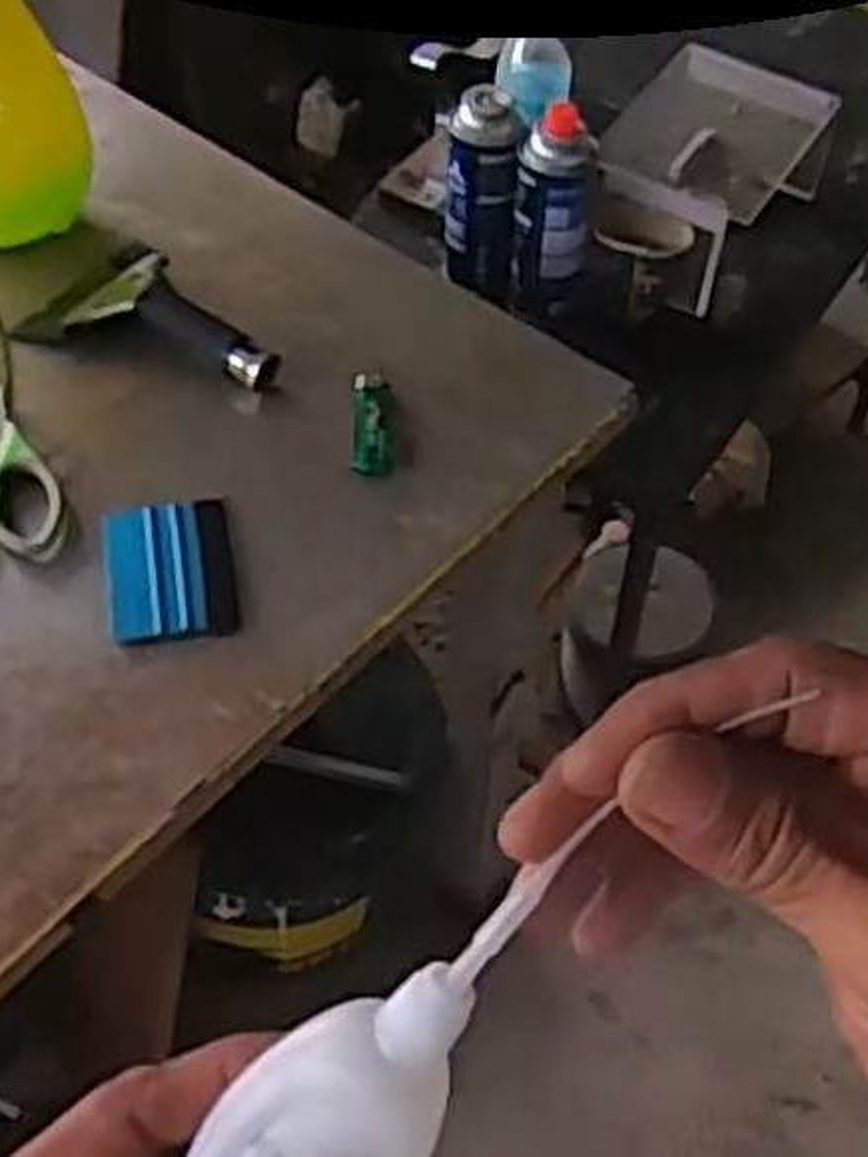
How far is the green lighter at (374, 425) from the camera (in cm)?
90.0
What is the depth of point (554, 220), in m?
1.140
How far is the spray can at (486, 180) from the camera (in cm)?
117.9
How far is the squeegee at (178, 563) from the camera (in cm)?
82.0
